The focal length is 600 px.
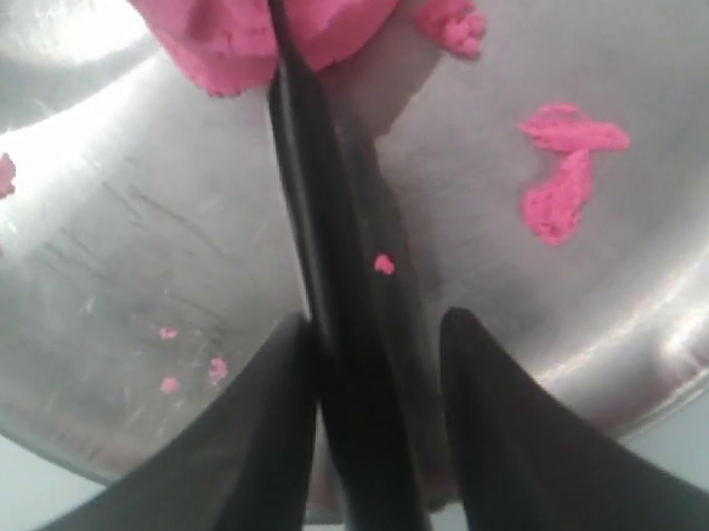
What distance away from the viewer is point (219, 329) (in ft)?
0.433

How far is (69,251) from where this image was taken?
0.436 feet

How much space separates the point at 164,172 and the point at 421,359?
0.222ft

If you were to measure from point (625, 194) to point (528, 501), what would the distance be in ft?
0.261

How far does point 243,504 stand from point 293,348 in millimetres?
39

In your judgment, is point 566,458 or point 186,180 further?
point 186,180

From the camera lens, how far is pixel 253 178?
0.128m

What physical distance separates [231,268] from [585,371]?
77 mm

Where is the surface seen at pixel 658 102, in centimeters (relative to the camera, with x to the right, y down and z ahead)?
(6.1, -3.3, 11.9)

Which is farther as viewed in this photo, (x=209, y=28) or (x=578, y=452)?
(x=209, y=28)

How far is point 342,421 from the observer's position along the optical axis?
10.5cm

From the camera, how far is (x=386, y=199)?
0.419ft

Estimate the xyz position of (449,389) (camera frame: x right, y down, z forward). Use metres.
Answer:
(0.017, 0.023, 0.110)

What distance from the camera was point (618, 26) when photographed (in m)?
0.118

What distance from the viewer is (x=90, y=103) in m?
0.129

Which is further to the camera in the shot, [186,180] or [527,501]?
[186,180]

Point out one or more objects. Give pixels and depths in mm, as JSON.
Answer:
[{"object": "knife", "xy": [311, 184], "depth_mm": 110}, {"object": "dough", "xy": [220, 28], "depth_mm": 100}]

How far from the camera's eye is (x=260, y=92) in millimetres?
123
